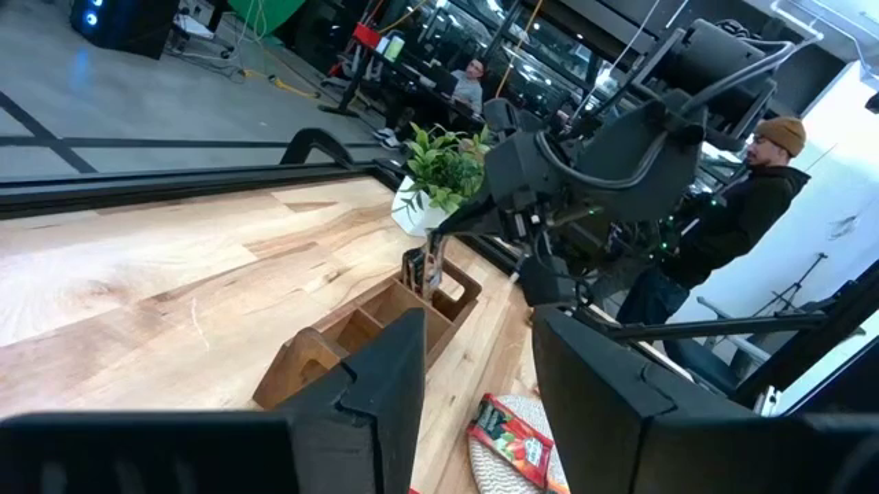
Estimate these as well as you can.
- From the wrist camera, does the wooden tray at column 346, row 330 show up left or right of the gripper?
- left
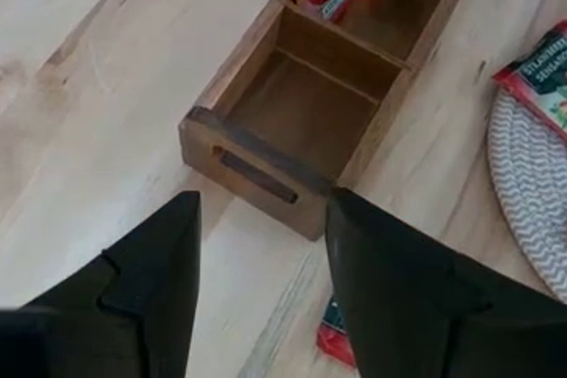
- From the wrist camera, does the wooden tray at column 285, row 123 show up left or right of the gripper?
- right
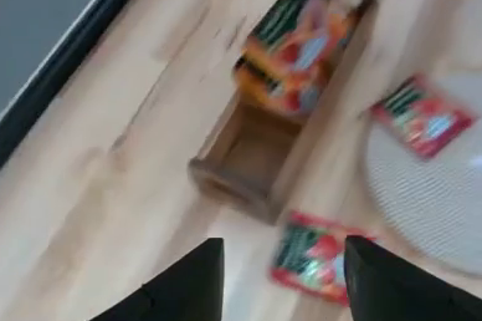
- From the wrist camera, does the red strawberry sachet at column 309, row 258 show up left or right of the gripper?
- right
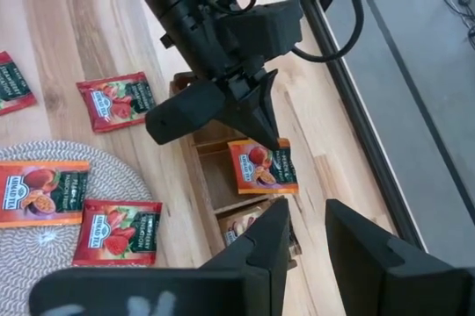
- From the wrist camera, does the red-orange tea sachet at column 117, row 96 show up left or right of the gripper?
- left
